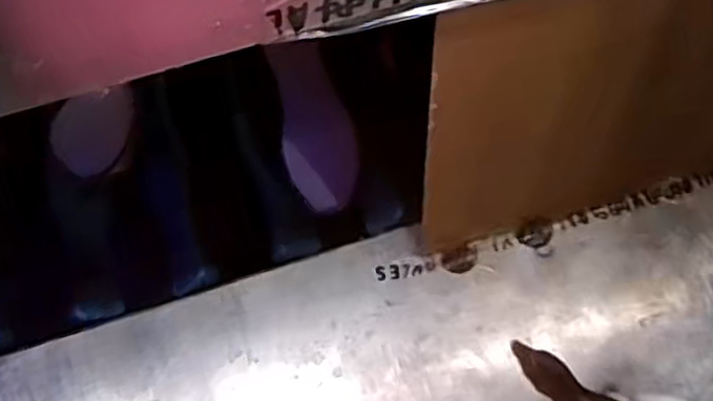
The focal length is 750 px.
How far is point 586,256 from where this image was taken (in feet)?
2.19

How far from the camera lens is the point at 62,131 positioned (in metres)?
0.68

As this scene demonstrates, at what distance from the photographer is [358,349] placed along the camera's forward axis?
0.64 metres

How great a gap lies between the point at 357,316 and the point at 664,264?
10.90 inches

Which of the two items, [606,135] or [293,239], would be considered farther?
[293,239]

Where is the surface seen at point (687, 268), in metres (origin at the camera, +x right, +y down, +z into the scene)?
(0.295, 0.060, 0.659)

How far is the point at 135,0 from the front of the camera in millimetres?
656

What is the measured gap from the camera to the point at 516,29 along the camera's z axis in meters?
0.66

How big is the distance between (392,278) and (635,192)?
9.52 inches

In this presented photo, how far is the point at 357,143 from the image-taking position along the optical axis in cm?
74.5

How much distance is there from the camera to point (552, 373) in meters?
0.41

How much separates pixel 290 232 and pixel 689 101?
1.270 ft

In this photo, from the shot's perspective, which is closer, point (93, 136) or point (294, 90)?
point (93, 136)

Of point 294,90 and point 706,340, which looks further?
point 294,90

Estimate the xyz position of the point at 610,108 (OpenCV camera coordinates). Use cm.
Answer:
(22.6, -8.2, 65.9)

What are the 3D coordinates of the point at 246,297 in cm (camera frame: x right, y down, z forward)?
(-9.5, 8.4, 65.6)

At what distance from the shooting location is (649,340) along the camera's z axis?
0.63 meters

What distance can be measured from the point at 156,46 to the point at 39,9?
0.402 feet

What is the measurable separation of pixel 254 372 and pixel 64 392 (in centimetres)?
15.5

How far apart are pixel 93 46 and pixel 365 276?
33.1 centimetres

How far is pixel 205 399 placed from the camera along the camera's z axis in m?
0.62
